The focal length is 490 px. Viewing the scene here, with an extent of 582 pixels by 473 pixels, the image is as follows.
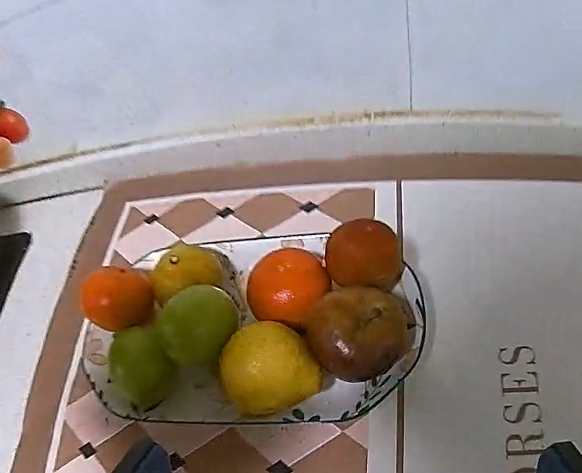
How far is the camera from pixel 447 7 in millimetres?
362

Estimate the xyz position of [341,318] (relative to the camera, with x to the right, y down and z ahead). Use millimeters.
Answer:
(32, 52, 307)

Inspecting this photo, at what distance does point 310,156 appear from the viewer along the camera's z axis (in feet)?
1.642

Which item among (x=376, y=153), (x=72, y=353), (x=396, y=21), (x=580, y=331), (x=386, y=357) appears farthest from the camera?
(x=376, y=153)

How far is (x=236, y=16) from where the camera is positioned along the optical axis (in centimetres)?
39.5

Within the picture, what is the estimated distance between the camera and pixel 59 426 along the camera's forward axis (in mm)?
375

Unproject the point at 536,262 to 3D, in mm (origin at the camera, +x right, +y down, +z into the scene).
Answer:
(204, 17, 376)

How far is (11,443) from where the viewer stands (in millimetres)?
375

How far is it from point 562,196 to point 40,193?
601mm

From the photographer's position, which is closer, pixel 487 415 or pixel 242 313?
pixel 487 415

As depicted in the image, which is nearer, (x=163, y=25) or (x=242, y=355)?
(x=242, y=355)

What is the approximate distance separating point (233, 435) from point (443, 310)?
18.7 cm

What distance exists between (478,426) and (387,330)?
0.324 feet

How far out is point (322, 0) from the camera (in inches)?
14.75

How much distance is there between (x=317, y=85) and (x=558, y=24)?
8.87 inches

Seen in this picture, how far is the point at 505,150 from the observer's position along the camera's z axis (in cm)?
45.7

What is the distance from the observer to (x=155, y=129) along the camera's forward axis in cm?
50.7

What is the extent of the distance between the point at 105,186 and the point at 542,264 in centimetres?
47.4

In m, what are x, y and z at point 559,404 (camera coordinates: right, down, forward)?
(0.191, 0.116, 0.299)

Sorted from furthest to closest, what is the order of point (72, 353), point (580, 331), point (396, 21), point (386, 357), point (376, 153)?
point (376, 153) > point (72, 353) > point (396, 21) > point (580, 331) > point (386, 357)

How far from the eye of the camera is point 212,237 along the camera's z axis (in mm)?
467

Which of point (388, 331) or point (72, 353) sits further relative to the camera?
point (72, 353)

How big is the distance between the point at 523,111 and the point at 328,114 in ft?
0.624
